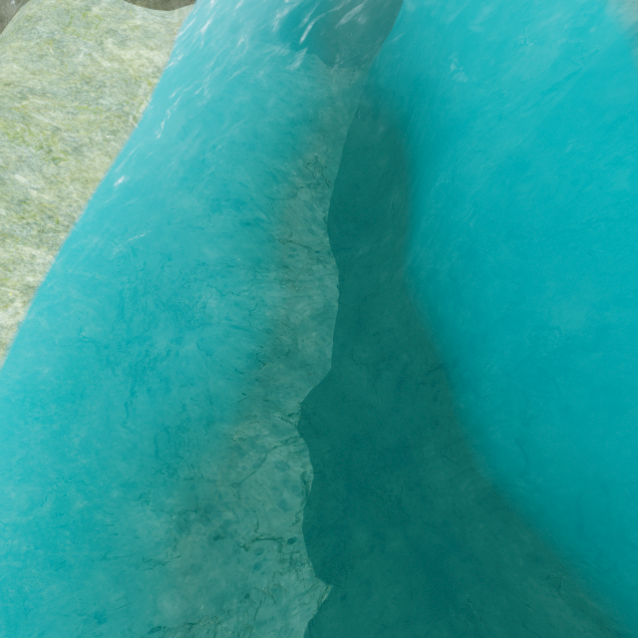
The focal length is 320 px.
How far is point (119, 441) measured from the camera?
10.0m

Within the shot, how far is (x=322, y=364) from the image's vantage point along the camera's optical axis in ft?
40.2

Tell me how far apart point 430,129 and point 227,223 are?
761 cm

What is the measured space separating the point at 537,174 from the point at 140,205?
1261 centimetres

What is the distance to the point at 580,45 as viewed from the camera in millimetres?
5984

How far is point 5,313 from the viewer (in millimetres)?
10422

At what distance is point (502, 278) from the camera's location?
642 centimetres

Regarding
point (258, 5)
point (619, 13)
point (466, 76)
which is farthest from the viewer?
point (258, 5)

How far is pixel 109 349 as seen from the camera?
35.7ft

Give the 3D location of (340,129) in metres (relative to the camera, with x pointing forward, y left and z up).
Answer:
(14.94, -1.00, 8.89)

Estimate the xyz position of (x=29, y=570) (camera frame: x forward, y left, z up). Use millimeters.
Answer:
(8805, 7993, -6947)

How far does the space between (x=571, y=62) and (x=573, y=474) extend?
24.9 feet

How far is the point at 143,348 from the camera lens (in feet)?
35.3

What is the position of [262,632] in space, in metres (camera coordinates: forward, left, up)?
(9.01, 1.59, -8.85)

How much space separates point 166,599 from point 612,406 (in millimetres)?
12221

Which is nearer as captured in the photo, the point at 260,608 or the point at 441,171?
the point at 441,171

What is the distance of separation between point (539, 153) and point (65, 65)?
17483 mm

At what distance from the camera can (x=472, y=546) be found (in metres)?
9.56

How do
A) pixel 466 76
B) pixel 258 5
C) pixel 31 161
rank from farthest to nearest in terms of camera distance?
pixel 258 5
pixel 31 161
pixel 466 76

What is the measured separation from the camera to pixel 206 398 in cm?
1036

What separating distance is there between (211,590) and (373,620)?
511cm

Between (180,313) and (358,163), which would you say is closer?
(180,313)

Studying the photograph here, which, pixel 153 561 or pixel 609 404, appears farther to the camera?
pixel 153 561
